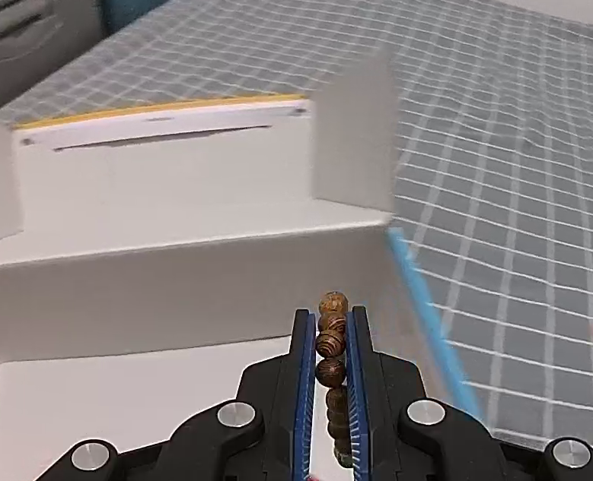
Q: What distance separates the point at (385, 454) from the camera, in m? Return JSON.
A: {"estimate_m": 0.071}
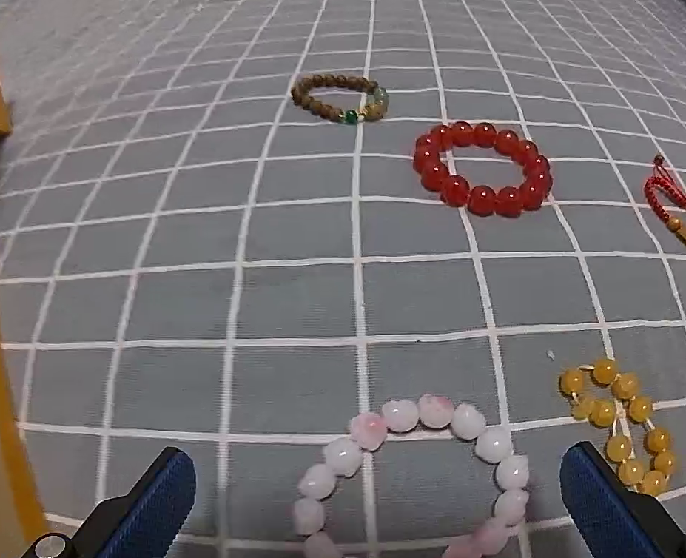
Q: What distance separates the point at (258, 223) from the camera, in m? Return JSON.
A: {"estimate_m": 0.205}
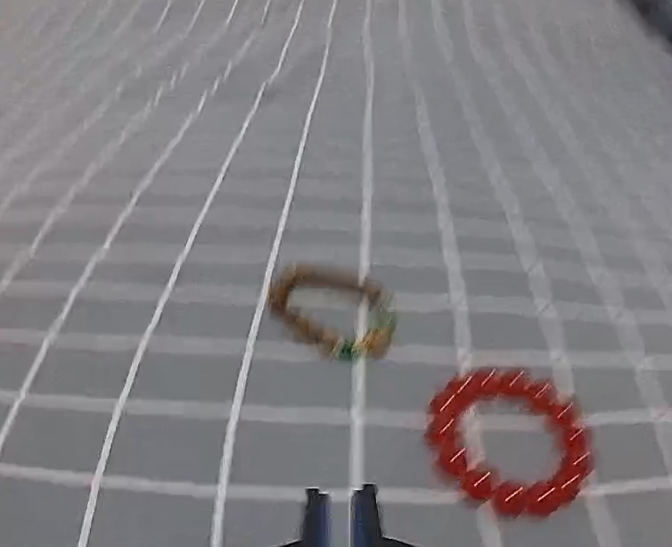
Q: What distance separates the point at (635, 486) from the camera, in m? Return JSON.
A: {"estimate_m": 0.194}
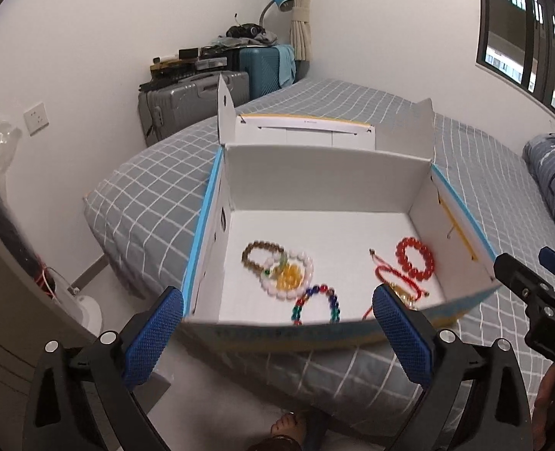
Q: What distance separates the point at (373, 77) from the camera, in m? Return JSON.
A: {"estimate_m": 1.050}
